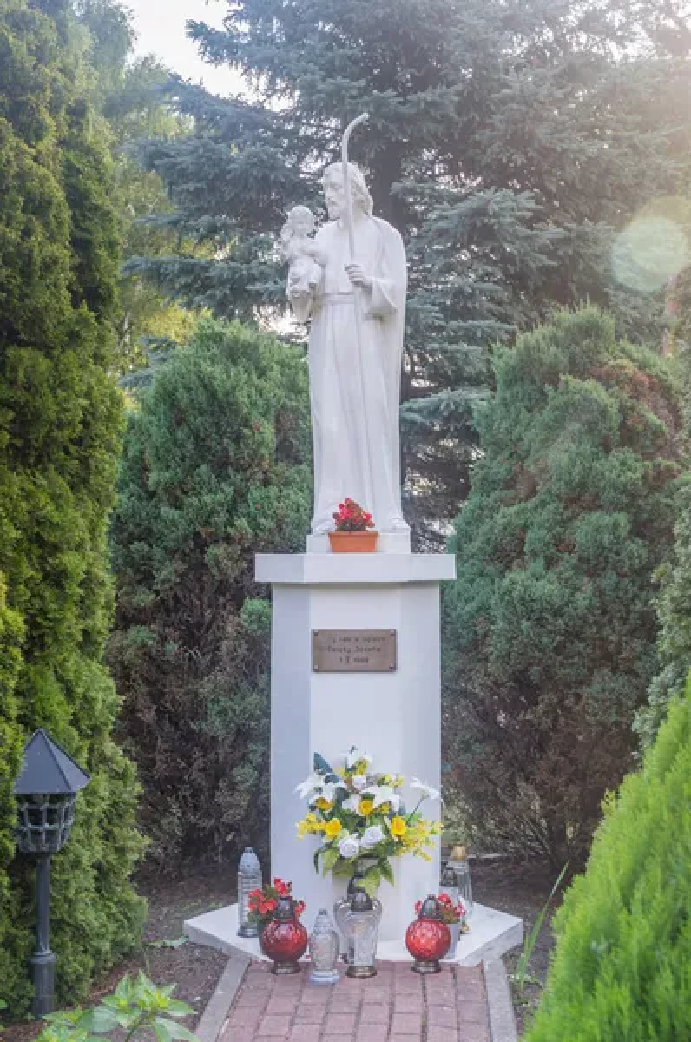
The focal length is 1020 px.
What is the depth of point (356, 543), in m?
4.836
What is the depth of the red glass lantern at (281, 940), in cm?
450.8
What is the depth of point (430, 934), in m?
4.473
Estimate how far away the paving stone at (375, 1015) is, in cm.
406.2
